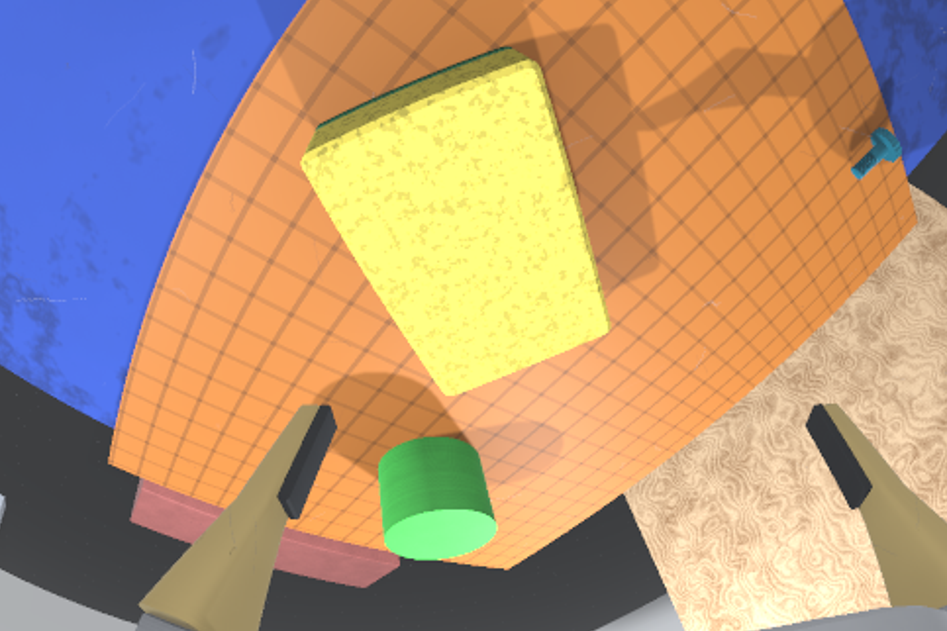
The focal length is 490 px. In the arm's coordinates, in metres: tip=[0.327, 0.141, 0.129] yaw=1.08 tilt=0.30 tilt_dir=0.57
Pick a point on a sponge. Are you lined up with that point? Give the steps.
Sponge: pixel (465, 218)
Going straight down, the gripper lands at: (497, 226)
Error right in the picture ≈ -0.010 m
Error up in the picture ≈ 0.004 m
Picture right, in the arm's axes = (cos(yaw), sin(yaw)) = (cos(1.08), sin(1.08)) = (0.471, 0.882)
Picture up, in the arm's axes = (-sin(yaw), cos(yaw)) = (-0.882, 0.471)
Move = error right × picture right + error up × picture up = -0.010 × (0.471, 0.882) + 0.004 × (-0.882, 0.471) = (-0.008, -0.007) m
New position = tip + move = (0.327, 0.141) + (-0.008, -0.007) = (0.319, 0.134) m
Length of the move = √((-0.008)² + (-0.007)²) = 0.011 m
Lined up (within 0.02 m)? 0.011 < 0.02, so yes
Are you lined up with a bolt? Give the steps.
Bolt: pixel (881, 149)
Going straight down, the gripper lands at: (497, 226)
Error right in the picture ≈ 0.202 m
Error up in the picture ≈ 0.016 m
Picture right, in the arm's axes = (cos(yaw), sin(yaw)) = (cos(1.08), sin(1.08)) = (0.471, 0.882)
Picture up, in the arm's axes = (-sin(yaw), cos(yaw)) = (-0.882, 0.471)
Move = error right × picture right + error up × picture up = 0.202 × (0.471, 0.882) + 0.016 × (-0.882, 0.471) = (0.081, 0.186) m
New position = tip + move = (0.327, 0.141) + (0.081, 0.186) = (0.408, 0.327) m
Length of the move = √(0.081² + 0.186²) = 0.203 m
Lined up (within 0.02 m)? 0.203 ≥ 0.02, so no
